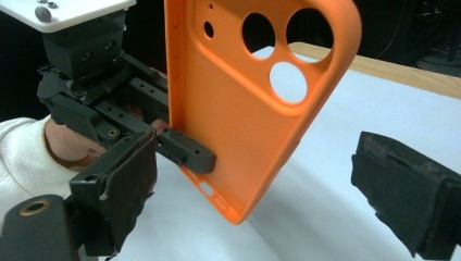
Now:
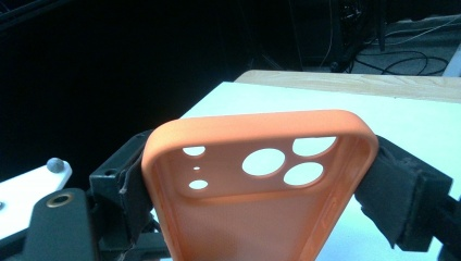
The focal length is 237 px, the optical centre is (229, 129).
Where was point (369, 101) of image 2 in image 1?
[409, 92]
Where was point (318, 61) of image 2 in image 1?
[372, 56]
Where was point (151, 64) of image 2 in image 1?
hidden
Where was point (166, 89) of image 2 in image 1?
hidden
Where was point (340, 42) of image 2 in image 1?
[404, 42]
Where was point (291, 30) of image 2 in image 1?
hidden
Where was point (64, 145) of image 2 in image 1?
hidden
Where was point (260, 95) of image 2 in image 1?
hidden
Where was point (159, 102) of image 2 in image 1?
hidden
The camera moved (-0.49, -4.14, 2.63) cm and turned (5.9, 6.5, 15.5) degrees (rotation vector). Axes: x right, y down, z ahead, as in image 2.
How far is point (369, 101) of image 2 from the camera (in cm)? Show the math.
Match in image 1: (409, 92)
Lens distortion: small
Without the rotation = (409, 92) rotated by (-5.9, -6.5, -15.5) degrees = (356, 79)
Shift in y = 79 − 101 = -22 px
Pixels from centre = 79 − 129 = -50 px
Depth = (focal length × move down − pixels from centre × move ahead) ÷ shift = (237 × (-4.14) − (-50) × 2.63) ÷ (-22) = (-981.18 − (-131.5)) ÷ (-22) = -849.68 ÷ (-22) = 38.6 cm
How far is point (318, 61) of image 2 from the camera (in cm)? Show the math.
Match in image 1: (372, 56)
Lens distortion: small
Without the rotation = (372, 56) rotated by (-5.9, -6.5, -15.5) degrees = (315, 56)
Shift in y = 56 − 61 = -5 px, too small to triangulate
Depth by eye ≈ 158.1 cm
